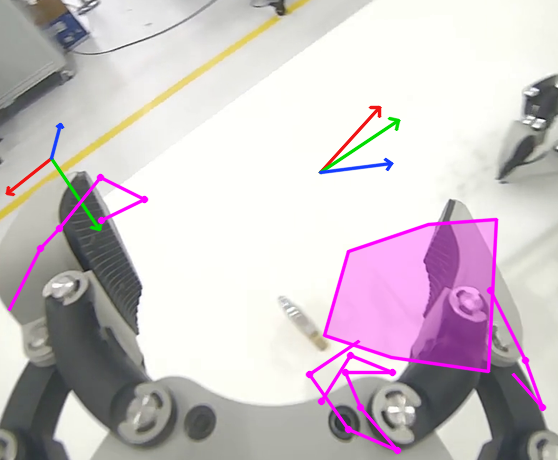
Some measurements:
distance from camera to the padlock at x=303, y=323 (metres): 0.28
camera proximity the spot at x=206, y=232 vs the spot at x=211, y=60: spot at x=206, y=232
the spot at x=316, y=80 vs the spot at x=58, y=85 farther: spot at x=58, y=85
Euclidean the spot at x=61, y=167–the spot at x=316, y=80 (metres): 2.07
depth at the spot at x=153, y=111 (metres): 2.00
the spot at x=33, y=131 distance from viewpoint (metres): 2.43
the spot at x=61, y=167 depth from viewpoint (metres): 2.02
